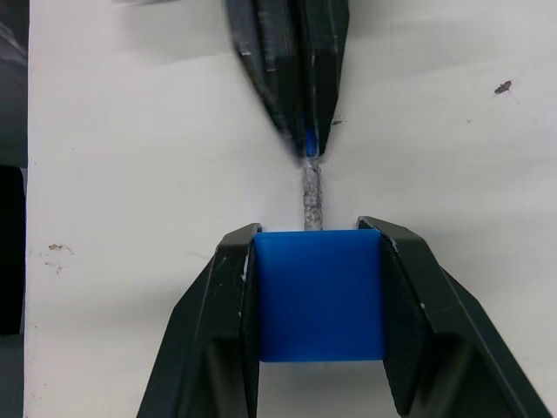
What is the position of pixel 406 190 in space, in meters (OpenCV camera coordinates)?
(0.040, -0.005, 0.107)

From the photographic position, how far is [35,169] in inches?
4.36

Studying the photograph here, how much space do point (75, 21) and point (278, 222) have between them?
0.105 metres

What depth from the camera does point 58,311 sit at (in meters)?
0.100

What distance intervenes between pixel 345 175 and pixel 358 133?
15 millimetres

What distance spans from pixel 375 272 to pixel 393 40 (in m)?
0.087

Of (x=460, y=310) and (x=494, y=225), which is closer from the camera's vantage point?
(x=460, y=310)

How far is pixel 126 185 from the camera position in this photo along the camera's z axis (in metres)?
0.109

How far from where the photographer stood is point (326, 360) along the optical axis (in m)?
0.077

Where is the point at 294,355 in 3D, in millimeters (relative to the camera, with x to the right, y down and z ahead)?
(4, 34, 77)

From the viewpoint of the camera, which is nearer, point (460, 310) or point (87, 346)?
point (460, 310)

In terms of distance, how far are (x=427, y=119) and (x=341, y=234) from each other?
6.0 centimetres

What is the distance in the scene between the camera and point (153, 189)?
0.357 feet

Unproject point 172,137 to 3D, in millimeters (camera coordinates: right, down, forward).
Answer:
(-35, -23, 113)

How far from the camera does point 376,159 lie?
0.358 feet

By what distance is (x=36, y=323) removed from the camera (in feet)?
0.327

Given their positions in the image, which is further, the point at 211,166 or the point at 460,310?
the point at 211,166

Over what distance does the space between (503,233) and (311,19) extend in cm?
8.5

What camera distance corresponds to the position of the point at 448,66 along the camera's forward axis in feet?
0.388

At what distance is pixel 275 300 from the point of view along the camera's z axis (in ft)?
0.257
